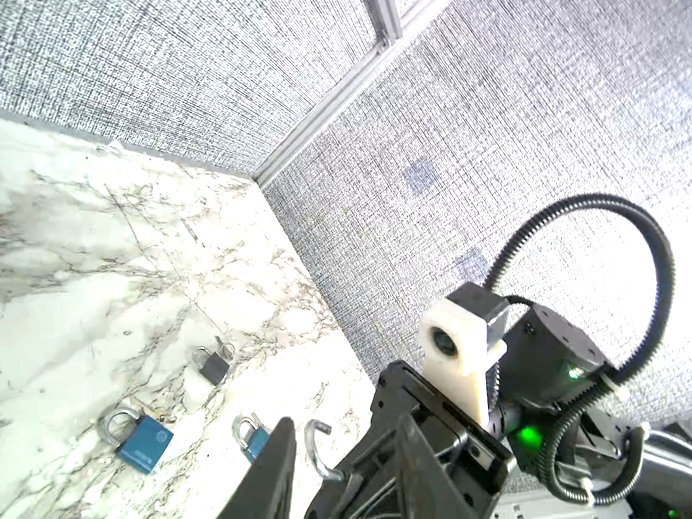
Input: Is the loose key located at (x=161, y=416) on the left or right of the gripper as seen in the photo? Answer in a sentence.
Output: The loose key located at (x=161, y=416) lies to the gripper's left.
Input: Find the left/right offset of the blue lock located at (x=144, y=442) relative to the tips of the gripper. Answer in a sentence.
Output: The arm's lateral step to align the jaws with the blue lock located at (x=144, y=442) is 19.0 centimeters left.
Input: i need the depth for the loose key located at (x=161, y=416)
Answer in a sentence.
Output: In this image, the depth of the loose key located at (x=161, y=416) is roughly 31.0 centimeters.
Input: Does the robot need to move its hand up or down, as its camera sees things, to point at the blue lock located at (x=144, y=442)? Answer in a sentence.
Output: Per the wrist feed, pointing the jaws at the blue lock located at (x=144, y=442) needs a move down.
